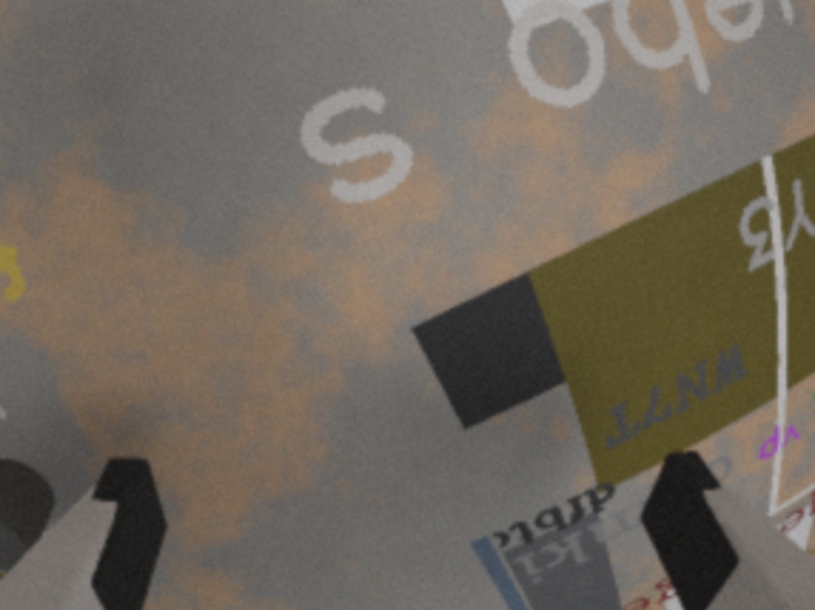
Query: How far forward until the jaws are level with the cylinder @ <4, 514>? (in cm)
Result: The cylinder @ <4, 514>: 0.9 cm.
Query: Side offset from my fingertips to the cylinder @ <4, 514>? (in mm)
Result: 102 mm to the left.
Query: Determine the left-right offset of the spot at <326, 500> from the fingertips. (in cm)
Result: Should be 1.9 cm to the left.
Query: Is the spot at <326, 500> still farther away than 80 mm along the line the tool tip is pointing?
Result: Nope
